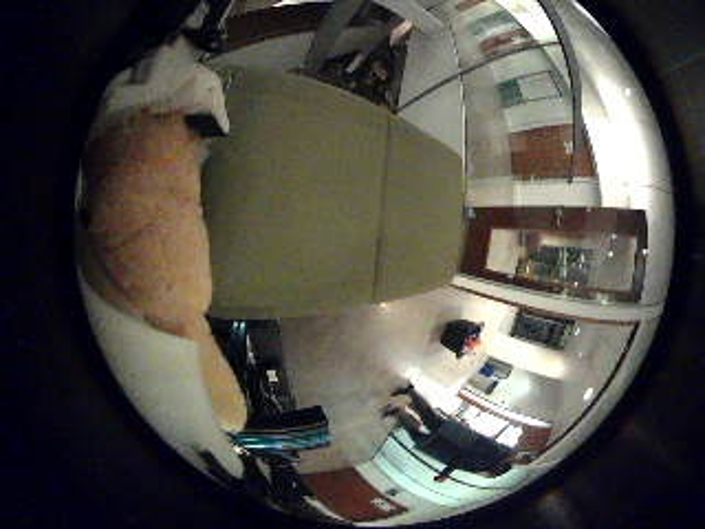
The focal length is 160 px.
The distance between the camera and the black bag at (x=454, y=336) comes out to 156.1cm.
